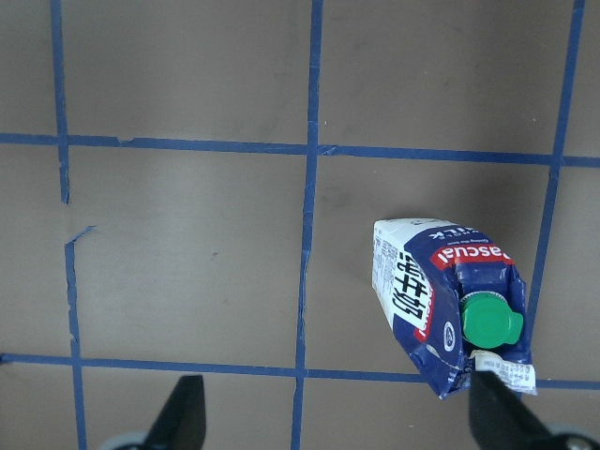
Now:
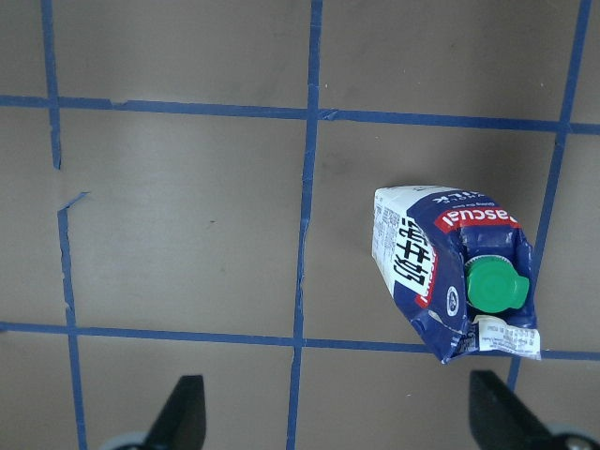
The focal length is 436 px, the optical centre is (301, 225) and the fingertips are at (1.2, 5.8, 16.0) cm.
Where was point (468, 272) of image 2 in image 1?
[463, 308]
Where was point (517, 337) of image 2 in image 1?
[513, 372]
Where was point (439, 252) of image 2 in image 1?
[435, 288]
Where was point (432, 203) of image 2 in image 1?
[428, 239]
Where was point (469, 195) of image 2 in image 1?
[463, 231]
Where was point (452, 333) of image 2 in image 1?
[449, 368]
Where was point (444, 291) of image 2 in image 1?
[441, 326]
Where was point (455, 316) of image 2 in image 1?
[451, 351]
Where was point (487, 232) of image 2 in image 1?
[481, 268]
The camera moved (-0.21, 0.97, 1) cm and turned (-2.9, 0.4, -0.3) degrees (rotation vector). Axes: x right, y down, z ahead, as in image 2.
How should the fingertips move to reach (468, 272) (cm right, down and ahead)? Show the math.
Same point in image 1: (463, 308)
Lens distortion: small
With the camera's turn undone = (463, 308) rotated by (2.9, -0.4, 0.3) degrees = (458, 286)
Shift in y = 286 - 272 = 14 px
Pixels from centre = 286 - 225 = 61 px
Depth = (focal length * move down - pixels from centre * move ahead) / shift = (436 * 0.97 - 61 * 1) / 14 = (422.92 - 61) / 14 = 361.92 / 14 = 25.9 cm
Right of the camera = (x - centre x) * depth / focal length = (468 - 301) * 25.9 / 436 = 9.9 cm
Down from the camera = (y - centre y) * depth / focal length = (272 - 225) * 25.9 / 436 = 2.8 cm
Offset = (right, down, depth) - fingertips = (9.9, 2.8, 25.9) - (1.2, 5.8, 16.0) = (8.7, -3.0, 9.9) cm
If I closed now, would that point be between the fingertips? no
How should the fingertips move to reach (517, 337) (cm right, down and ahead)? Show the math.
Same point in image 1: (513, 372)
Lens distortion: small
With the camera's turn undone = (513, 372) rotated by (2.9, -0.4, 0.3) degrees = (505, 348)
Shift in x = 505 - 517 = -12 px
Pixels from centre = 505 - 301 = 204 px
Depth = (focal length * move right - pixels from centre * move ahead) / shift = (436 * (-0.21) - 204 * 1) / (-12) = (-91.56 - 204) / (-12) = -295.56 / (-12) = 24.6 cm
Right of the camera = (x - centre x) * depth / focal length = (517 - 301) * 24.6 / 436 = 12.2 cm
Down from the camera = (y - centre y) * depth / focal length = (337 - 225) * 24.6 / 436 = 6.3 cm
Offset = (right, down, depth) - fingertips = (12.2, 6.3, 24.6) - (1.2, 5.8, 16.0) = (11.0, 0.5, 8.6) cm
If I closed now, would that point be between the fingertips? no
